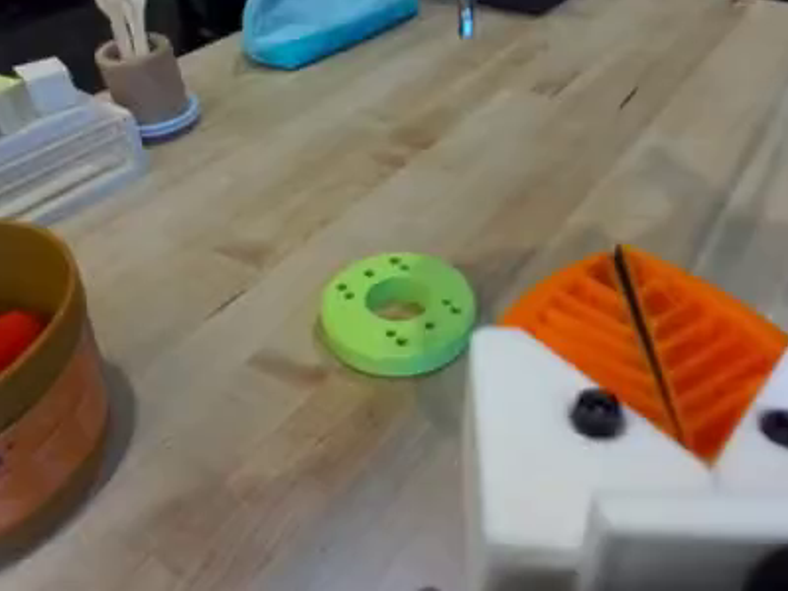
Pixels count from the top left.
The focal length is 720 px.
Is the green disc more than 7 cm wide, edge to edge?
yes
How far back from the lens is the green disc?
42.7 cm
